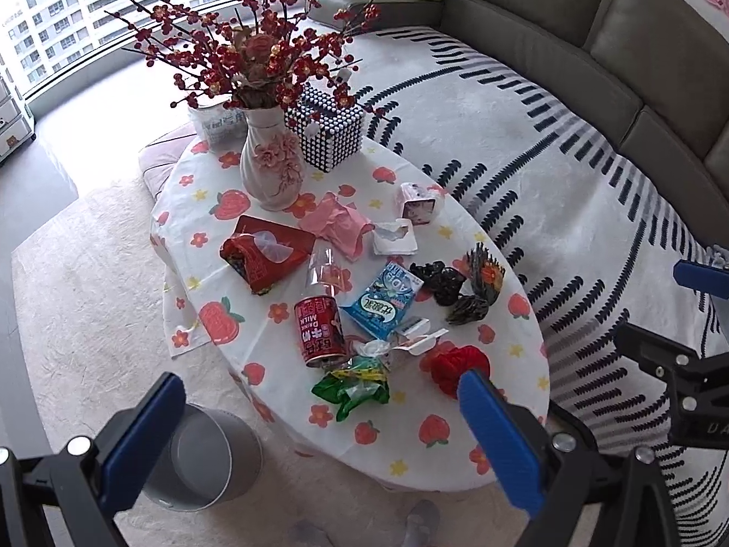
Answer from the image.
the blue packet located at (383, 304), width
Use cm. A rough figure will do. 7 cm
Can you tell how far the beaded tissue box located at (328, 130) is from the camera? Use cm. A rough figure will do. 59 cm
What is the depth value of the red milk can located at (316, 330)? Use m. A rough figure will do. 0.45 m
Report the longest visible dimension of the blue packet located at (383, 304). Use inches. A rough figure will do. 5 in
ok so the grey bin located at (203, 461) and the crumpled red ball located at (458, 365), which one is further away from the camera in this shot the grey bin
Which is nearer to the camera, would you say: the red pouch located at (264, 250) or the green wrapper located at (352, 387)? the green wrapper
